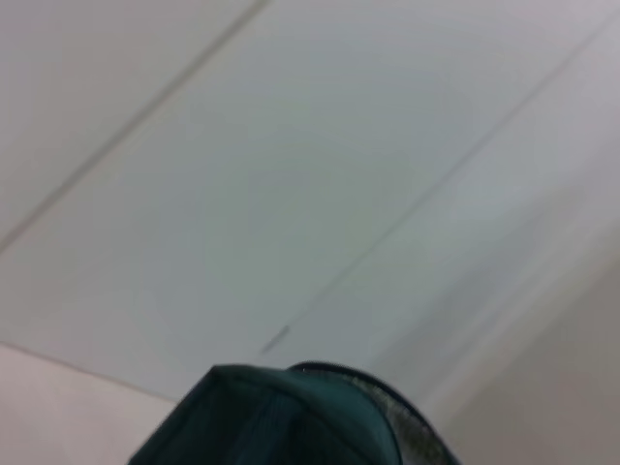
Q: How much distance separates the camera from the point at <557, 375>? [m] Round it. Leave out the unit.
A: 1.53
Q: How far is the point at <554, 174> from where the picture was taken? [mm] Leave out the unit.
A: 928
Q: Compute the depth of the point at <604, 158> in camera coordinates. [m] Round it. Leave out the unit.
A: 1.02
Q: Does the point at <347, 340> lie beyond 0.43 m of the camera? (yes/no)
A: Yes
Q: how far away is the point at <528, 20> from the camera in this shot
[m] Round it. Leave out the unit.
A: 0.60
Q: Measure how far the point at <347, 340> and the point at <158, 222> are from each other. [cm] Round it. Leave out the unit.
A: 46
